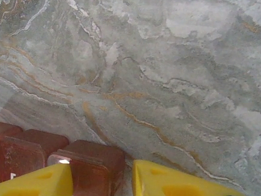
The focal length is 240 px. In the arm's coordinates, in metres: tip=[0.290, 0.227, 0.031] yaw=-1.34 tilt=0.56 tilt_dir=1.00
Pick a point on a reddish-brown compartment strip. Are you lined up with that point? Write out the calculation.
Reddish-brown compartment strip: pixel (26, 156)
Spot straight below the gripper: (101, 172)
Error right in the picture ≈ -0.035 m
Error up in the picture ≈ 0.003 m
Picture right, in the arm's axes = (cos(yaw), sin(yaw)) = (cos(-1.34), sin(-1.34)) = (0.229, -0.973)
Picture up, in the arm's axes = (-sin(yaw), cos(yaw)) = (0.973, 0.229)
Move = error right × picture right + error up × picture up = -0.035 × (0.229, -0.973) + 0.003 × (0.973, 0.229) = (-0.005, 0.035) m
New position = tip + move = (0.290, 0.227) + (-0.005, 0.035) = (0.285, 0.262) m
Distance to move = √((-0.005)² + 0.035²) = 0.035 m
Lined up (within 0.02 m)? 0.035 ≥ 0.02, so no
